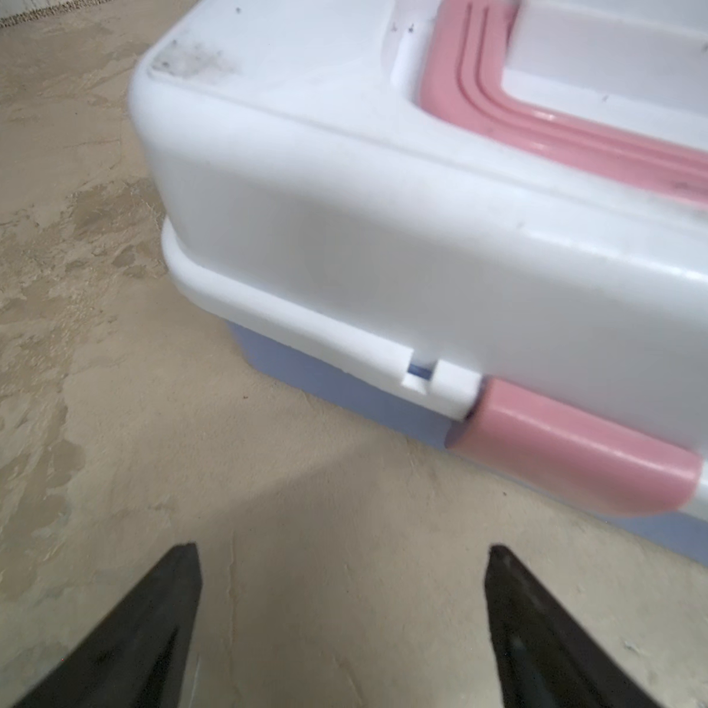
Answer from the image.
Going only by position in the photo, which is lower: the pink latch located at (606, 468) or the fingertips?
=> The fingertips are lower in the photo.
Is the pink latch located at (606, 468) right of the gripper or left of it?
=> With the gripper as reference, the pink latch located at (606, 468) sits to the right.
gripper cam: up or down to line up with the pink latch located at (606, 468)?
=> Seen from the hand camera, aiming at the pink latch located at (606, 468) calls for a shift up.
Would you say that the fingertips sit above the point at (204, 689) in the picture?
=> Yes.
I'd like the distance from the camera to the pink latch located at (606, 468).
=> Seen from the camera, the pink latch located at (606, 468) lies at a depth of 91 mm.
